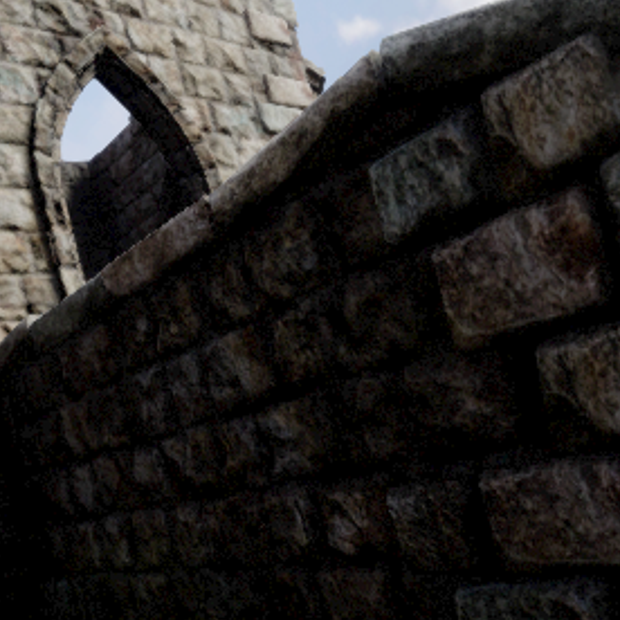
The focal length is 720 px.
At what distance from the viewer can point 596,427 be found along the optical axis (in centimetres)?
222

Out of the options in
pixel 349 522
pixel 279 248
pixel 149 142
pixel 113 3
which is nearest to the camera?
pixel 349 522

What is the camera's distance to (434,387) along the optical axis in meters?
2.78

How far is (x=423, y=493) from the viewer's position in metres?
2.76

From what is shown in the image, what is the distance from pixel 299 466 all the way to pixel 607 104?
2.07m

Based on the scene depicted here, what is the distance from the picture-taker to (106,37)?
8225 mm

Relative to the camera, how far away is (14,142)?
7.27 m

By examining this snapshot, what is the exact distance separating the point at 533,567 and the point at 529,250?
1.11 meters

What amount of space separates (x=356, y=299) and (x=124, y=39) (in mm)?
6457

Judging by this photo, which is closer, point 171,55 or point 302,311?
point 302,311

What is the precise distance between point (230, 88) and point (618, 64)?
7.52 metres

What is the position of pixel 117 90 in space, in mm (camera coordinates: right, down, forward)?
(-2047, -2325, 8457)

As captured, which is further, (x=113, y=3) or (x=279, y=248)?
(x=113, y=3)

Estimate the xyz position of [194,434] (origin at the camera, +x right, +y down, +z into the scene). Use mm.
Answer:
(-640, 725, 4086)

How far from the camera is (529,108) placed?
2363 mm

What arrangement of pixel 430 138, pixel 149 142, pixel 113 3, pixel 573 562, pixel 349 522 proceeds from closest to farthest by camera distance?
pixel 573 562 → pixel 430 138 → pixel 349 522 → pixel 113 3 → pixel 149 142

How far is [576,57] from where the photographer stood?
7.37 feet

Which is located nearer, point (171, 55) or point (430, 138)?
point (430, 138)

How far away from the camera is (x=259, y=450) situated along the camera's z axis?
3647mm

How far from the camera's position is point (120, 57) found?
8270 mm

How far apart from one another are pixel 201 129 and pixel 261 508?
6.02 m

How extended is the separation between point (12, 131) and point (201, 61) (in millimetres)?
2644

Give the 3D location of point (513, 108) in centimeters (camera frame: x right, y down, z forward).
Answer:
(68, -64, 240)
